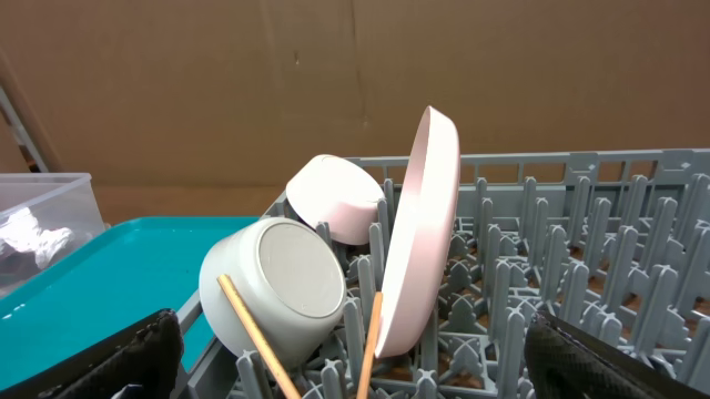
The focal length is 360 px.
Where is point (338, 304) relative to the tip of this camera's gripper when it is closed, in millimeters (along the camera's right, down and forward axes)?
(-10, 48, 186)

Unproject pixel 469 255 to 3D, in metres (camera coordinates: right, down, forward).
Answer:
(0.135, 0.065, 0.410)

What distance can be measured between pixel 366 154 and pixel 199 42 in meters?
0.347

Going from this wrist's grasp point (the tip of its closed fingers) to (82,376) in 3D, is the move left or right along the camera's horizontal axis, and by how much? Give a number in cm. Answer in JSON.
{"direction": "left", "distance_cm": 4.6}

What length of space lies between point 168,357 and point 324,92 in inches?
21.77

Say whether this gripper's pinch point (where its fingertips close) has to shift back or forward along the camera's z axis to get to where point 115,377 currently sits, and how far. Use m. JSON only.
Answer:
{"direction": "back", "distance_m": 0.025}

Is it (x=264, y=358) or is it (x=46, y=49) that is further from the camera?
(x=46, y=49)

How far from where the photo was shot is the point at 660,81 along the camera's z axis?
0.471 meters

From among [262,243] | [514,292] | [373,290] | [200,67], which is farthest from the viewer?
[200,67]

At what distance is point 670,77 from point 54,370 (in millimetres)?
646

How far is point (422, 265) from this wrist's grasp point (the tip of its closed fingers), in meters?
0.097

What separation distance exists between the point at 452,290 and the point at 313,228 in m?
0.157

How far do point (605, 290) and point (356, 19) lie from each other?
0.467 metres

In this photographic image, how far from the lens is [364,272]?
29.8cm

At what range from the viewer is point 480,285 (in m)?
0.383

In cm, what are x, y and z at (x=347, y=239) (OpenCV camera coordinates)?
(-0.4, 4.4, 37.6)

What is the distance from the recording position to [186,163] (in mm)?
743

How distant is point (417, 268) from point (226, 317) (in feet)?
0.445

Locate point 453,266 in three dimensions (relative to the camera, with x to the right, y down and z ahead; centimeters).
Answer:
(10.5, 7.0, 37.1)

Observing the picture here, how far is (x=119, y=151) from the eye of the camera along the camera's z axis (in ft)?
2.568

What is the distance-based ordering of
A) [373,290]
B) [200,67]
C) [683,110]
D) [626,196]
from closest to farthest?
[373,290], [626,196], [683,110], [200,67]

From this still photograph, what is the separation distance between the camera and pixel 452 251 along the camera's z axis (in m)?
0.415

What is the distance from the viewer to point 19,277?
1.513 ft

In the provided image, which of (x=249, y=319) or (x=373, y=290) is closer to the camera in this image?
(x=249, y=319)

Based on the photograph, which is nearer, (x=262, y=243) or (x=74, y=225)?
(x=262, y=243)

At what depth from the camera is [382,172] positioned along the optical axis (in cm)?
49.0

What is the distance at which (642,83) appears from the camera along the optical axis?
0.478m
